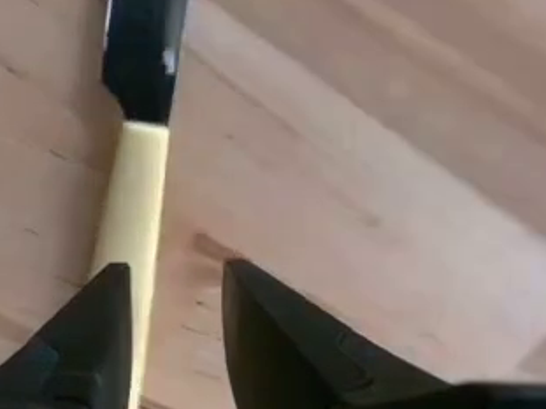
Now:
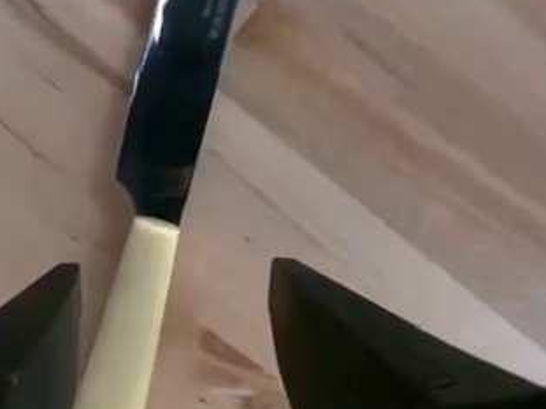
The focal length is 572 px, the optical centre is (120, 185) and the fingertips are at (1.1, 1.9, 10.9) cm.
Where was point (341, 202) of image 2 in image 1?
[316, 91]
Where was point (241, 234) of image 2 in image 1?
[226, 132]
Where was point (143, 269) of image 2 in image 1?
[137, 174]
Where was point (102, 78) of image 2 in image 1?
out of view
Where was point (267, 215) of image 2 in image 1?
[250, 111]
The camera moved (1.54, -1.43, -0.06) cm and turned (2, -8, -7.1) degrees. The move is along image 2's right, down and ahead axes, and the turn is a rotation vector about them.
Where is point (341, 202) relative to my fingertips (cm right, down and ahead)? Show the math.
Match in image 1: (316, 91)
Lens distortion: small
Corrected for the turn = (316, 91) rotated by (-2, 8, 7.1) degrees = (419, 138)
Parallax in x = 419 − 341 = 78 px
Pixels from centre = 419 − 120 = 299 px
Depth = (focal length × move right − pixels from centre × move ahead) / parallax = (572 × 1.54 − 299 × (-0.06)) / 78 = (880.88 − (-17.94)) / 78 = 898.82 / 78 = 11.5 cm
Right of the camera = (x − centre x) × depth / focal length = (341 − 120) × 11.5 / 572 = 4.4 cm
Down from the camera = (y − centre y) × depth / focal length = (202 − 185) × 11.5 / 572 = 0.3 cm
From the fingertips = (right, down, depth) − fingertips = (4.4, 0.3, 11.5) − (1.1, 1.9, 10.9) = (3.3, -1.6, 0.6) cm
Between the fingers? maybe
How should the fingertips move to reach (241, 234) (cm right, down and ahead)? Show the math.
Match in image 1: (226, 132)
Lens distortion: small
Corrected for the turn = (226, 132) rotated by (-2, 8, 7.1) degrees = (316, 169)
Parallax in x = 316 − 241 = 75 px
Pixels from centre = 316 − 120 = 196 px
Depth = (focal length × move right − pixels from centre × move ahead) / parallax = (572 × 1.54 − 196 × (-0.06)) / 75 = (880.88 − (-11.76)) / 75 = 892.64 / 75 = 11.9 cm
Right of the camera = (x − centre x) × depth / focal length = (241 − 120) × 11.9 / 572 = 2.5 cm
Down from the camera = (y − centre y) × depth / focal length = (234 − 185) × 11.9 / 572 = 1.0 cm
From the fingertips = (right, down, depth) − fingertips = (2.5, 1.0, 11.9) − (1.1, 1.9, 10.9) = (1.4, -0.9, 1.0) cm
Between the fingers? maybe
